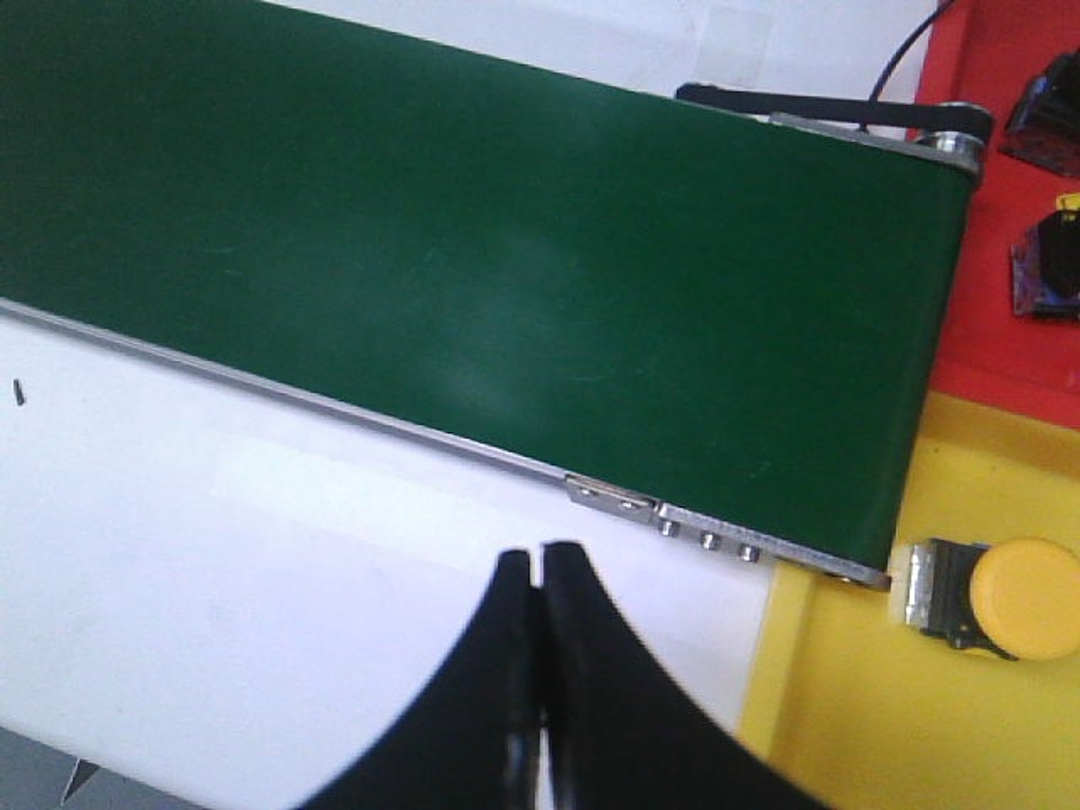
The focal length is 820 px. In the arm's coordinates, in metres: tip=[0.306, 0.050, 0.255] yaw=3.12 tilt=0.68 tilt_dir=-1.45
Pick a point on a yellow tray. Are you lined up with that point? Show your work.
Yellow tray: pixel (883, 718)
Spot straight below the gripper: (606, 633)
Offset right in the picture: about 0.101 m
Offset up in the picture: about -0.033 m
Picture right, in the arm's axes = (cos(yaw), sin(yaw)) = (cos(3.12), sin(3.12)) = (-1.000, 0.022)
Picture up, in the arm's axes = (-sin(yaw), cos(yaw)) = (-0.022, -1.000)
Move = offset right * picture right + offset up * picture up = 0.101 * (-1.000, 0.022) + (-0.033) * (-0.022, -1.000) = (-0.100, 0.035) m
New position = tip + move = (0.306, 0.050) + (-0.100, 0.035) = (0.206, 0.085) m
Length of the move = sqrt((-0.100)^2 + 0.035^2) = 0.106 m
Lined up (within 0.02 m)? 0.106 >= 0.02, so no
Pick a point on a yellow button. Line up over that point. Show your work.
Yellow button: pixel (1025, 581)
Spot straight below the gripper: (606, 633)
Offset right in the picture: about 0.129 m
Offset up in the picture: about 0.011 m
Picture right, in the arm's axes = (cos(yaw), sin(yaw)) = (cos(3.12), sin(3.12)) = (-1.000, 0.022)
Picture up, in the arm's axes = (-sin(yaw), cos(yaw)) = (-0.022, -1.000)
Move = offset right * picture right + offset up * picture up = 0.129 * (-1.000, 0.022) + 0.011 * (-0.022, -1.000) = (-0.129, -0.008) m
New position = tip + move = (0.306, 0.050) + (-0.129, -0.008) = (0.177, 0.042) m
Length of the move = sqrt((-0.129)^2 + (-0.008)^2) = 0.129 m
Lined up before the move (within 0.02 m)? 0.129 >= 0.02, so no
